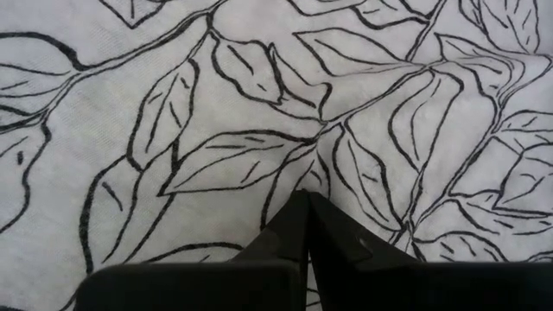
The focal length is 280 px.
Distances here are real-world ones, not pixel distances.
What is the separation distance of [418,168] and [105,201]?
0.379 ft

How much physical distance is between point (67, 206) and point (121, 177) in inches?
0.74

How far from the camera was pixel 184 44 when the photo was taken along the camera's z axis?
0.10m

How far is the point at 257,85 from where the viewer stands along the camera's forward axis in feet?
0.34

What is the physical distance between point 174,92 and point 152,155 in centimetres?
2.4

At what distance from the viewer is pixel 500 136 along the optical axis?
11.7cm

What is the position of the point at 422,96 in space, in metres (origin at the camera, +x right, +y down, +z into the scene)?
(0.058, -0.025, 0.112)

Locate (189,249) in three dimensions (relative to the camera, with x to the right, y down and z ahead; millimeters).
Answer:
(-31, 32, 98)

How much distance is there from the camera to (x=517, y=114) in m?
0.12

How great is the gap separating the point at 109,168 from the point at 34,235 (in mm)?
30

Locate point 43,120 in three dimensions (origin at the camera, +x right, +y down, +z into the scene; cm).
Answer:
(-7.7, -1.2, 9.0)

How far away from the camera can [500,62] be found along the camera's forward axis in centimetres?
11.8

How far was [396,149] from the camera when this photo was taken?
11.0cm

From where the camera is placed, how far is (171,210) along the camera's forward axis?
0.320ft

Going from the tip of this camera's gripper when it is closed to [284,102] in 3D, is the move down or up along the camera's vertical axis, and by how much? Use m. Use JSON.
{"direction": "up", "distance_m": 0.040}

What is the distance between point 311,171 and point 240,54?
5.1 cm

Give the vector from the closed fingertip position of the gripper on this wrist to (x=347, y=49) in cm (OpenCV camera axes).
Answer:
(1.7, -6.2, 0.0)

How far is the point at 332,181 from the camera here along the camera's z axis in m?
0.11

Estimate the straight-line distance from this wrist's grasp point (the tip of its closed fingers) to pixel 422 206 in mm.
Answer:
48

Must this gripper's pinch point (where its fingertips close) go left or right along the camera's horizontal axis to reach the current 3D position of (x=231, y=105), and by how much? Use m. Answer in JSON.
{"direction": "left", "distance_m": 0.028}

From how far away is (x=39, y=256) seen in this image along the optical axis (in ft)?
0.29

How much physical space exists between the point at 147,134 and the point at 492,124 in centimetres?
13.7
